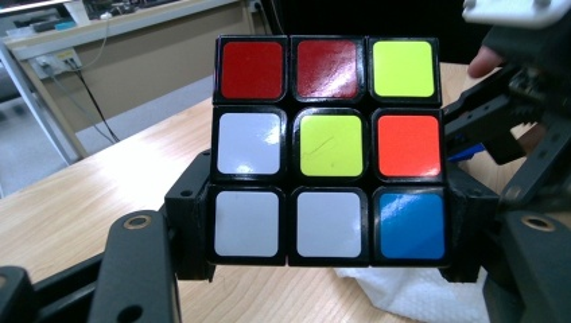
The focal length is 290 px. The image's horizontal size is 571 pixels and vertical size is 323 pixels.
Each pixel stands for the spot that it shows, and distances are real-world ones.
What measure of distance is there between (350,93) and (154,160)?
359 mm

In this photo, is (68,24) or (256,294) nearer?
(256,294)

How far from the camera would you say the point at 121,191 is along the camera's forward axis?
33.9 cm

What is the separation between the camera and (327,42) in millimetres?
83

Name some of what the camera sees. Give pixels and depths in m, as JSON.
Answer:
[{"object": "cube", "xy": [329, 147], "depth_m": 0.078}]

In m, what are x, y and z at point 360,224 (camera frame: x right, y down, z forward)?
(0.019, 0.016, 0.074)

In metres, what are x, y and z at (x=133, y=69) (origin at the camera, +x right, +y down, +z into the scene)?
(-0.750, -0.458, 1.441)

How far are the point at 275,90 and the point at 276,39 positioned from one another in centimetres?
1.5

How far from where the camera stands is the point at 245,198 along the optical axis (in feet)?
0.252

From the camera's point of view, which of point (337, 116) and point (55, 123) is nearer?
point (337, 116)

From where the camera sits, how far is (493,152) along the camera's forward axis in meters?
0.207

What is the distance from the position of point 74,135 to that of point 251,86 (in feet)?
5.350

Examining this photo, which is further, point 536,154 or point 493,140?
point 493,140

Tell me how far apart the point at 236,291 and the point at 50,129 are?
169.2 centimetres

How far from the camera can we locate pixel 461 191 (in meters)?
0.072

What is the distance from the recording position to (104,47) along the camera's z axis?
1.325 meters

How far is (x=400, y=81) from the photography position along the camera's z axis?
8.1 centimetres

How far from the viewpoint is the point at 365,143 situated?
0.257ft
